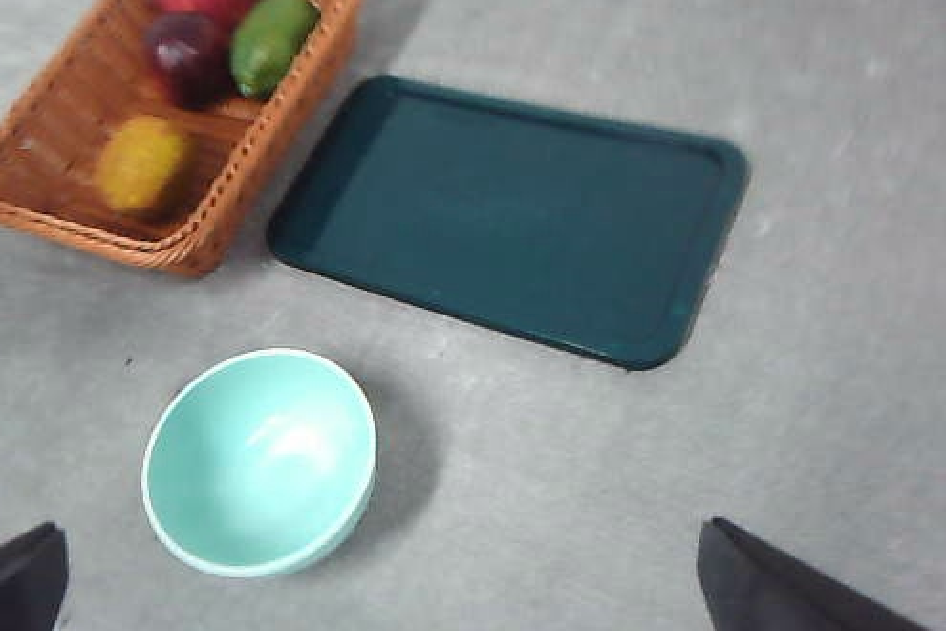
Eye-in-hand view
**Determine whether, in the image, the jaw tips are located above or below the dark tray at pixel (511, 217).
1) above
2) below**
2

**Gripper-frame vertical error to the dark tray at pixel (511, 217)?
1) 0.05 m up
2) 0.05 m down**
2

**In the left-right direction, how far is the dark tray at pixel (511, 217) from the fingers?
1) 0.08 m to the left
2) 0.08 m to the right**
2

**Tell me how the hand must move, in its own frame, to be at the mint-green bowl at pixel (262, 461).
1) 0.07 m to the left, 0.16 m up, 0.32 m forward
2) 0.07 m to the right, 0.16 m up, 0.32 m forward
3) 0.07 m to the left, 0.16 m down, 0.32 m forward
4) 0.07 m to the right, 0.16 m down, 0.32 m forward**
3

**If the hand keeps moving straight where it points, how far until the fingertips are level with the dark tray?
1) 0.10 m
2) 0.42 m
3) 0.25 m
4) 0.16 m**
2

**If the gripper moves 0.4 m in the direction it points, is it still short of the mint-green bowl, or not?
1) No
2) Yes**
1

